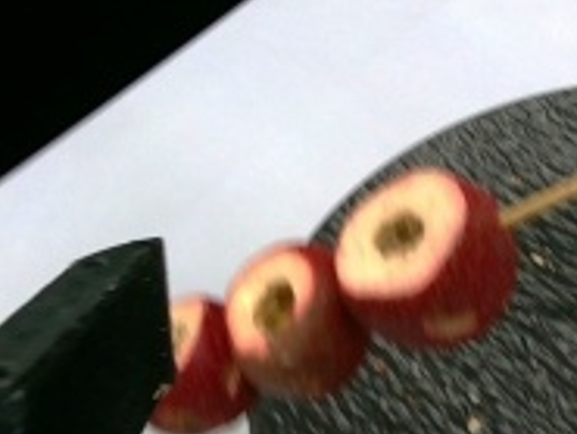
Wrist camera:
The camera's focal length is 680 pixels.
Operator: Distance from camera to the point at (132, 142) minus distance to the point at (92, 341): what is it?
Options: 20.7cm | 40.0cm
Robot: 40.0cm
Operator: What's the z-distance of the point at (300, 142) from the camera?
Options: 21.0cm | 11.6cm | 68.3cm | 37.9cm
Robot: 37.9cm
Operator: Give the 3D distance separating the point at (92, 341) and the point at (300, 142).
Options: 14.6cm | 30.5cm
Robot: 30.5cm
